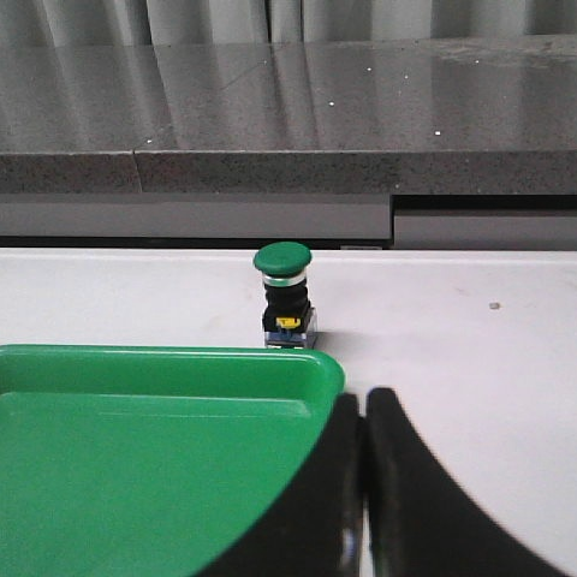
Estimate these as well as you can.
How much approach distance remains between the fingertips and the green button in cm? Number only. 26.3
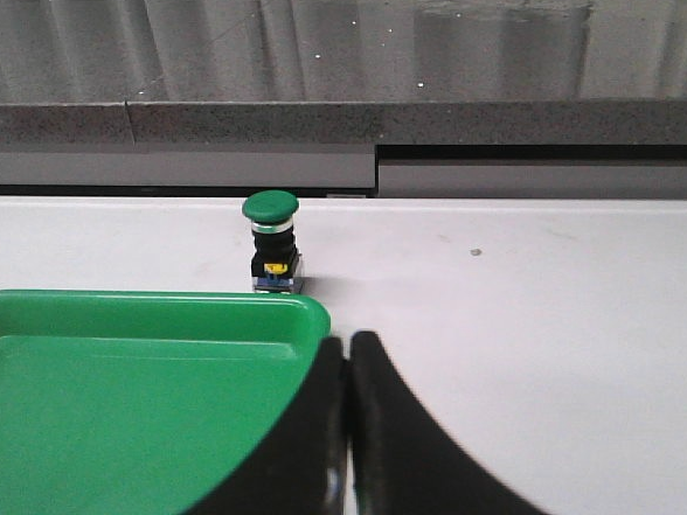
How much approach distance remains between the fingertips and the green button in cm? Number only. 26.5
